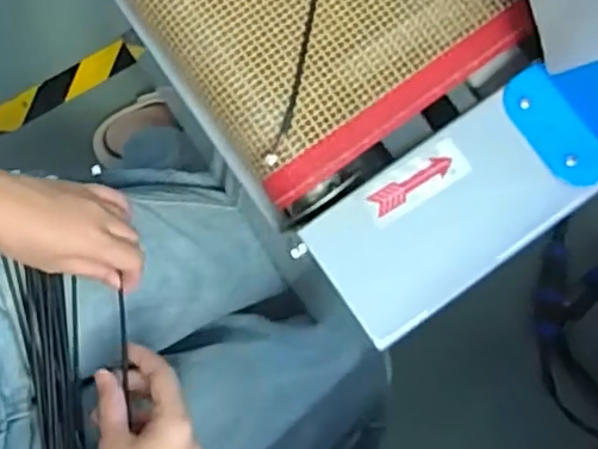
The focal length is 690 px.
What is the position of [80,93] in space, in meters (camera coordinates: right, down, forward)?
(-0.329, -0.196, 0.996)

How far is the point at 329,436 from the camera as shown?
1.931ft

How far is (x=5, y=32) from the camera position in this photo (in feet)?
4.20

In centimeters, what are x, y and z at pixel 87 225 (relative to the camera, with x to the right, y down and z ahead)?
(-13.7, 0.1, 44.0)

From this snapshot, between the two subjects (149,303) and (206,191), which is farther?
(206,191)

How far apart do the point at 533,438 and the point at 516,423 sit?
2.6 cm

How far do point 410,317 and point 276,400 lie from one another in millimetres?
157

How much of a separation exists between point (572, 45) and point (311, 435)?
0.34 m

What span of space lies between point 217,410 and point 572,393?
0.68m

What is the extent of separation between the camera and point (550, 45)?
0.45 meters

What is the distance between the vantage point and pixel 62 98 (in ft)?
3.26

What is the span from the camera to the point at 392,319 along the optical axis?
1.455 ft

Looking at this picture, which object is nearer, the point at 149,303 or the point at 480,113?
the point at 480,113

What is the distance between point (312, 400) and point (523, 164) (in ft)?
0.79

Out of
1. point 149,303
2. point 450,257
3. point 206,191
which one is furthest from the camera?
point 206,191

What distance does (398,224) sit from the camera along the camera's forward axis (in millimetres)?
442

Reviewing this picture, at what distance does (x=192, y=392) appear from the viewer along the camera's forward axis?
54.7 centimetres

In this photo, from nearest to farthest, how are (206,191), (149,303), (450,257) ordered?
1. (450,257)
2. (149,303)
3. (206,191)

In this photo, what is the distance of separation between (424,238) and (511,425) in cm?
72.1

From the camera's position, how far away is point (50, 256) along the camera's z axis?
442 millimetres

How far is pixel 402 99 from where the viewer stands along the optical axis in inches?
18.06

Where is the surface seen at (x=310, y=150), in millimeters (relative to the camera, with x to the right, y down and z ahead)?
(6, -48, 448)
